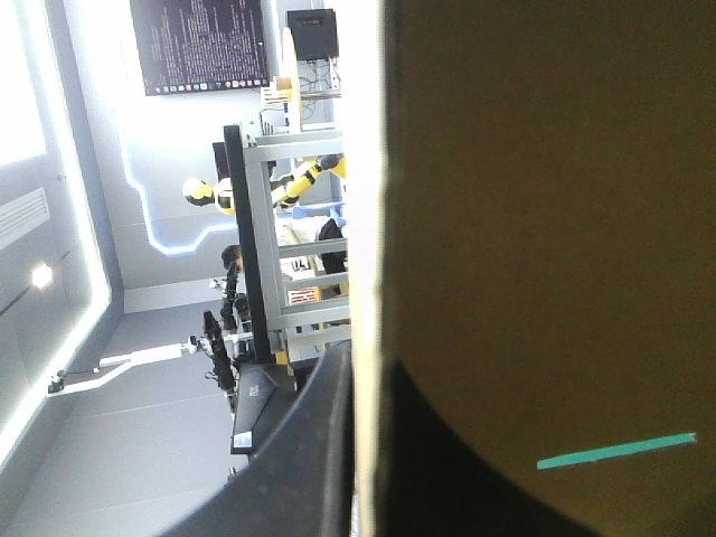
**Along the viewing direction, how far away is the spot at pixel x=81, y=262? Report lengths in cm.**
420 cm from the camera.

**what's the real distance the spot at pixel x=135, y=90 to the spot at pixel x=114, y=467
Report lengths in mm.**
I'd say 2622 mm.

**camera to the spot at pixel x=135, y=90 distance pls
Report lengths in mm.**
Maybe 4163 mm.

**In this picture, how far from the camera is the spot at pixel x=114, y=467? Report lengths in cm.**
About 327 cm.

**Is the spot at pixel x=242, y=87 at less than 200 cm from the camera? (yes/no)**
No.

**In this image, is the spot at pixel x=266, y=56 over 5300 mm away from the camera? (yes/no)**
No.

